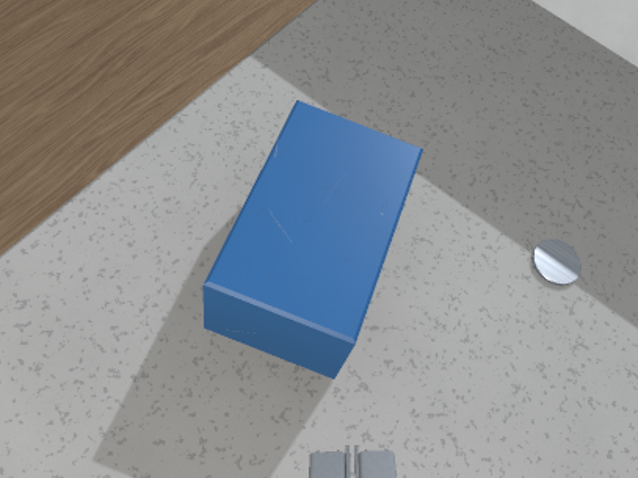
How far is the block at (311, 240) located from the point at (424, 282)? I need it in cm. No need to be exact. I get 6 centimetres.
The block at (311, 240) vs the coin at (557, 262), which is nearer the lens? The block is the nearer one.
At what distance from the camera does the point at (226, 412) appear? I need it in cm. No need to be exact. Maybe 22 centimetres.
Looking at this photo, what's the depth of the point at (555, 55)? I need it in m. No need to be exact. Depth: 0.32 metres.
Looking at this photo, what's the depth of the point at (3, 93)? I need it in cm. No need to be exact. Roughly 126 centimetres.
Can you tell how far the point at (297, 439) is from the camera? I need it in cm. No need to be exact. It's 22 centimetres away.
